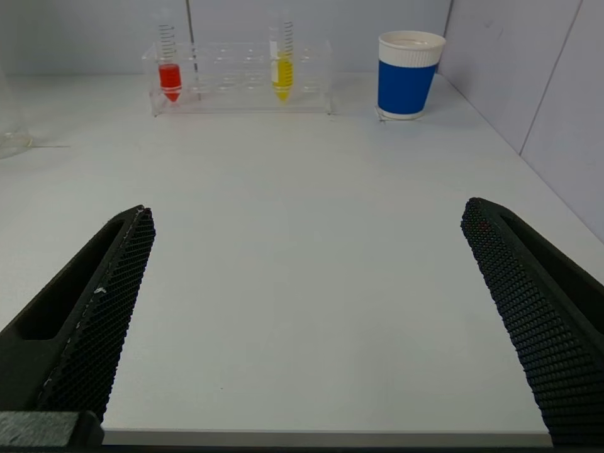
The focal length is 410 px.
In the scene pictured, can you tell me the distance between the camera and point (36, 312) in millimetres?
80

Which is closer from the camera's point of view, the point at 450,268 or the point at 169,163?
the point at 450,268

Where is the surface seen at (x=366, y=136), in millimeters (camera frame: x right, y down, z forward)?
(76, -107, 494)

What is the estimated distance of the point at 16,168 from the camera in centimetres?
42.0

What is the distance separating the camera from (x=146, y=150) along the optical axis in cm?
45.9

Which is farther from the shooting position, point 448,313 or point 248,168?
point 248,168

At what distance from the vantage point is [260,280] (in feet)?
0.981

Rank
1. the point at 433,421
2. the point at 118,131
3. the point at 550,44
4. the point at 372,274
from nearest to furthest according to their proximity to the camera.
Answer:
1. the point at 433,421
2. the point at 372,274
3. the point at 550,44
4. the point at 118,131

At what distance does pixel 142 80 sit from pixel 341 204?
446 millimetres

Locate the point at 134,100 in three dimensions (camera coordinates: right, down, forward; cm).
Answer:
(-24.1, -18.2, 57.8)

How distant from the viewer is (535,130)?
0.436 meters

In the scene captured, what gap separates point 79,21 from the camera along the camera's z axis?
2.033 feet

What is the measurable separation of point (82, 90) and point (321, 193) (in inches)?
17.84

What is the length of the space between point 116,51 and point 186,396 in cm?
62.0

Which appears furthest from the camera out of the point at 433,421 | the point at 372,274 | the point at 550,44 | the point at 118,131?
the point at 118,131

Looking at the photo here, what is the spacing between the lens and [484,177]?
1.394ft

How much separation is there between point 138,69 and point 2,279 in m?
0.491

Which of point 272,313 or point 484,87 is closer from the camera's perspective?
point 272,313

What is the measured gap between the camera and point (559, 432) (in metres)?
0.083

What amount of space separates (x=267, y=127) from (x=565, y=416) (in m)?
0.466

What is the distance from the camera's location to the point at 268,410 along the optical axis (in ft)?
0.722

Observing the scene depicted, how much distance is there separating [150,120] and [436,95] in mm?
401

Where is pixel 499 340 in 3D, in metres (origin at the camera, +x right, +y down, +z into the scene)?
(0.123, 0.072, 0.262)
